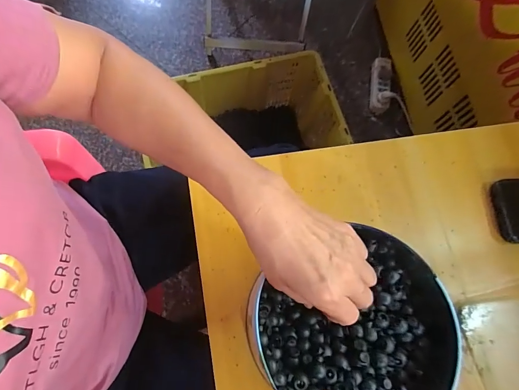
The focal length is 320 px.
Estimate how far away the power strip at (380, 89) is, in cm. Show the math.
Edges: (381, 56), (378, 115)
Real size: about 19.4 cm
Apparent size = sqrt((381 - 378)^2 + (115 - 56)^2) = 59 px
Distance from the camera = focal length * real size / apparent size = 320 * 19.4 / 59 = 105.2 cm
